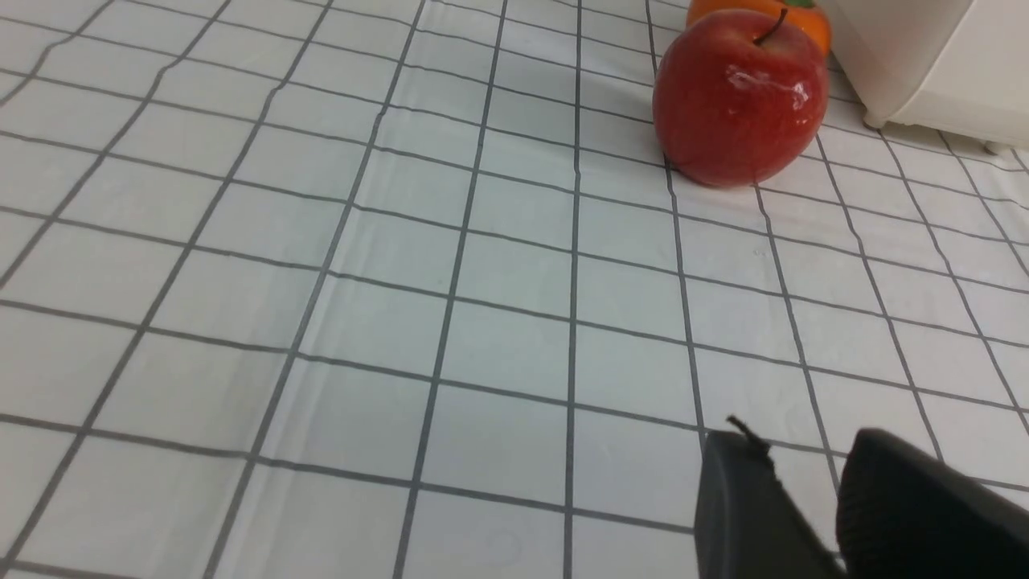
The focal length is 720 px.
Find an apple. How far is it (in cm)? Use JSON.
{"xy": [739, 96], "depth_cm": 32.0}
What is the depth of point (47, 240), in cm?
25.0
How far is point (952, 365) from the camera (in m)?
0.309
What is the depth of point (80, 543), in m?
0.185
